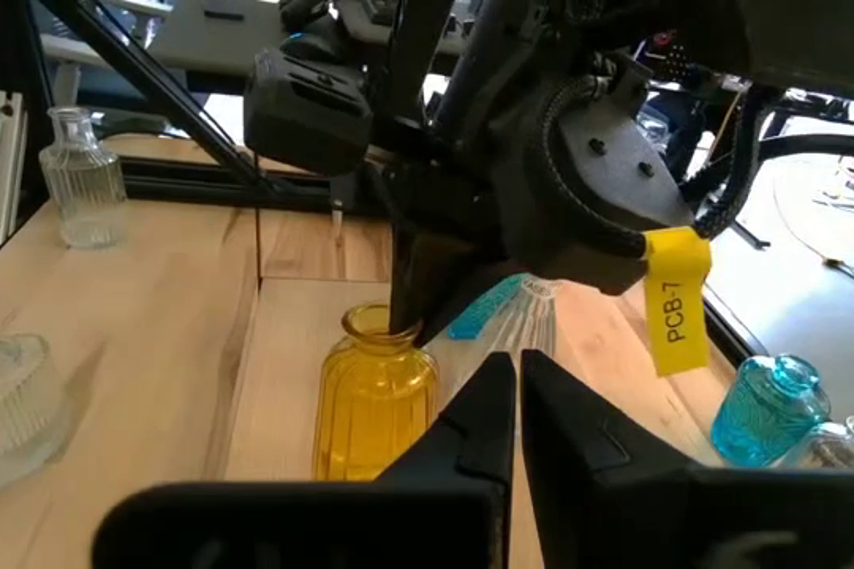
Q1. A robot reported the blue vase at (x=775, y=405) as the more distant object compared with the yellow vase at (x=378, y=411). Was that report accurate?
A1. yes

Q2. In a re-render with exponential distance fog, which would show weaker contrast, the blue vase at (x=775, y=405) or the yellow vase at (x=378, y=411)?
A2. the blue vase

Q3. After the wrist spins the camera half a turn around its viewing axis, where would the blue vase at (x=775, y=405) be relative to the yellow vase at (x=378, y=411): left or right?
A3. left

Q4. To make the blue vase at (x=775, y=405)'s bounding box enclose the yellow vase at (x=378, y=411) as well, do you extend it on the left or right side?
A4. left

